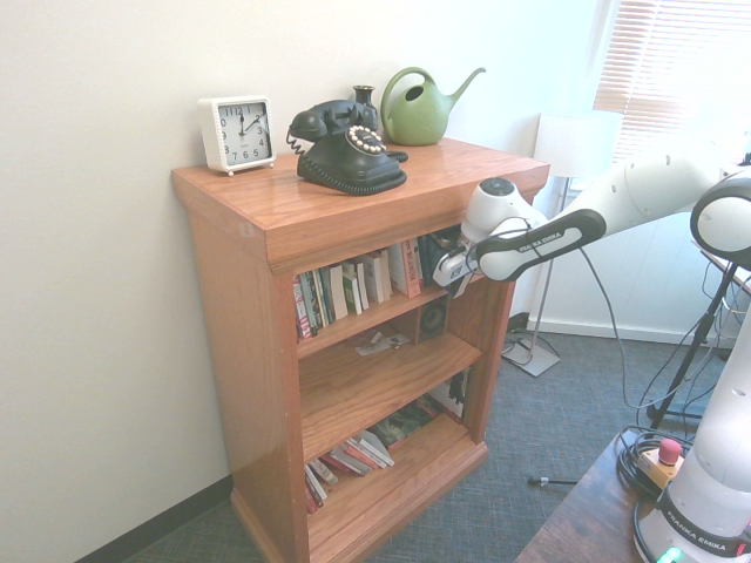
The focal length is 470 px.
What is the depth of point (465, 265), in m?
1.077
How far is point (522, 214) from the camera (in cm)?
92.5
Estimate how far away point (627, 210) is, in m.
0.734
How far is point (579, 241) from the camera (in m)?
0.778
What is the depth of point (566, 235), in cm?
78.5
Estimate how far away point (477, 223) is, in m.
0.971
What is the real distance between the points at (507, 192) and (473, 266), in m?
0.237
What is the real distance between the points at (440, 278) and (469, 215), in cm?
16.4
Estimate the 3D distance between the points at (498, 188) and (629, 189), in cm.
25.8
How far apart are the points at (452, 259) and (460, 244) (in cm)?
4.0
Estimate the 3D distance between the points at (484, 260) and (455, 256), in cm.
14.3
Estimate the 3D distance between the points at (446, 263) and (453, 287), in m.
0.160
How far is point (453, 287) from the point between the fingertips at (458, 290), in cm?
3.0
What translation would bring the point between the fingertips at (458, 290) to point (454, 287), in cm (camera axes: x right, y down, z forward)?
-1.4, -0.6, -3.0
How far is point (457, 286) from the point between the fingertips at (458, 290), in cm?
4.7
